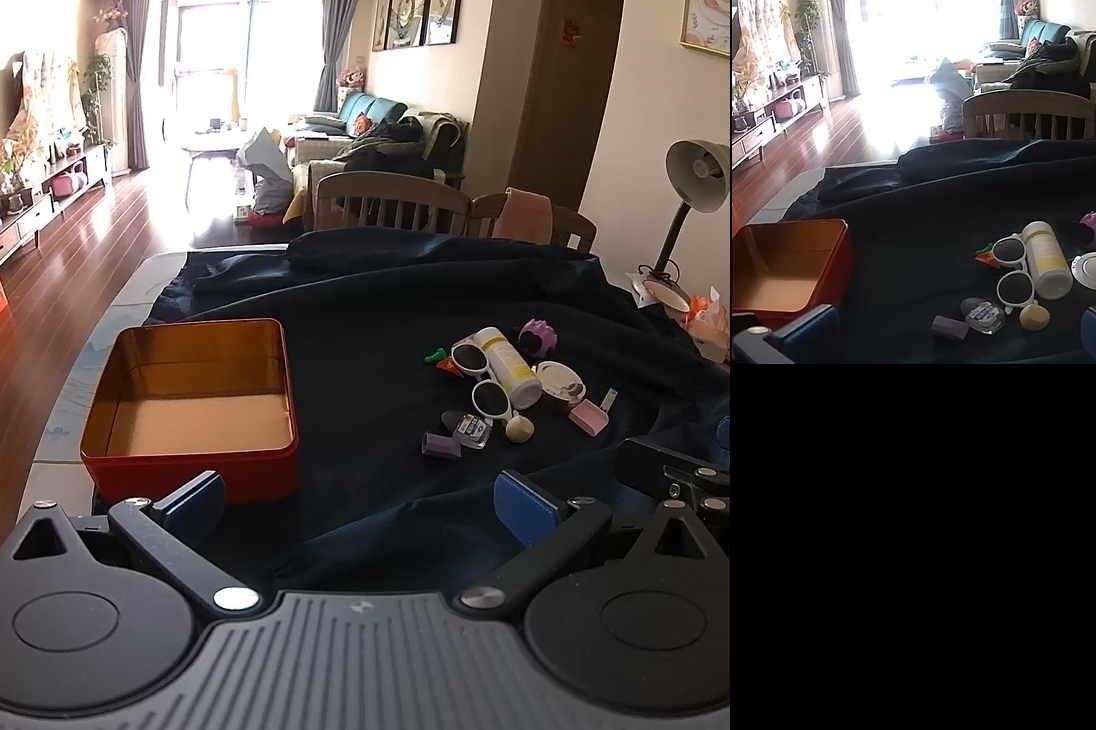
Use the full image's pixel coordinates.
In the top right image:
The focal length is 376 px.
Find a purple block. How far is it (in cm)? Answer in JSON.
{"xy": [950, 327], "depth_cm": 38.2}
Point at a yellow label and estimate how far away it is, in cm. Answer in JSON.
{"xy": [1047, 258], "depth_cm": 41.9}
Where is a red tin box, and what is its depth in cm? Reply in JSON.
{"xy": [842, 251], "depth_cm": 46.1}
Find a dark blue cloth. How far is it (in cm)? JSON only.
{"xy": [950, 201], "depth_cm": 57.9}
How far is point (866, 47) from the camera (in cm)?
440.5
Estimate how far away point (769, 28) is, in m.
3.195
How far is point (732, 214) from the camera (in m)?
2.236
